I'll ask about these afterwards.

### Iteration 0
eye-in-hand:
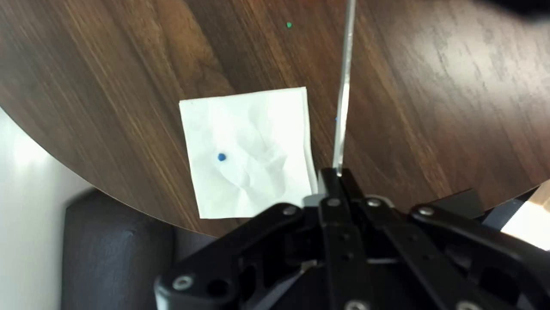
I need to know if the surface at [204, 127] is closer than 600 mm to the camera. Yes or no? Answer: yes
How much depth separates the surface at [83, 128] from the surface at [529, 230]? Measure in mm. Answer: 103 mm

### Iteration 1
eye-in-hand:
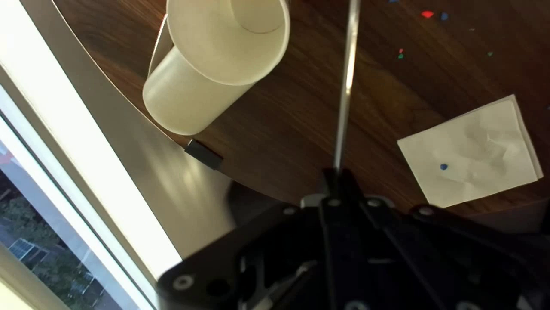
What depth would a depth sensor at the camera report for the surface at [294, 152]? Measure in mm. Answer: 410 mm
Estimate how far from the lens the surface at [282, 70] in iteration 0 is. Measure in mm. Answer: 278 mm

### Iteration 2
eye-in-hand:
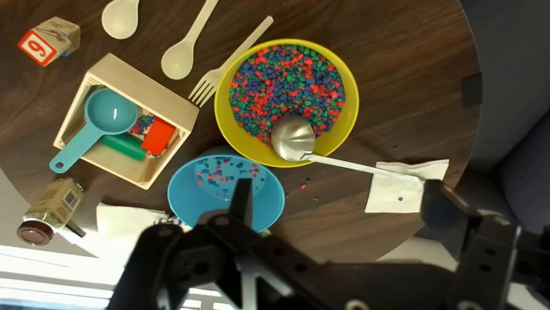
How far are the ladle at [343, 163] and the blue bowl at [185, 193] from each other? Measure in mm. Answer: 249 mm
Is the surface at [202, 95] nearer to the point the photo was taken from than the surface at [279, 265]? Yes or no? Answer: no
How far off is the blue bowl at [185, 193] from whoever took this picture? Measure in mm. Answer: 495 mm
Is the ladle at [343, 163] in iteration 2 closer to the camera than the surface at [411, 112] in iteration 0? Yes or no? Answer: no
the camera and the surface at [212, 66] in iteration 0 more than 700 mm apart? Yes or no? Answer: no
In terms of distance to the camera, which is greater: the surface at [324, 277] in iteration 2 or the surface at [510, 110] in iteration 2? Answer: the surface at [510, 110] in iteration 2
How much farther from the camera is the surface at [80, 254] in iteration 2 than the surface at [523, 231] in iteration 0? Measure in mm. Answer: 446 mm
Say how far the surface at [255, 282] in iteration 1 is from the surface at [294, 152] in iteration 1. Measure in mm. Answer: 311 mm
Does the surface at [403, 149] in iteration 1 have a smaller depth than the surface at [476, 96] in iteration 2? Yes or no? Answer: yes
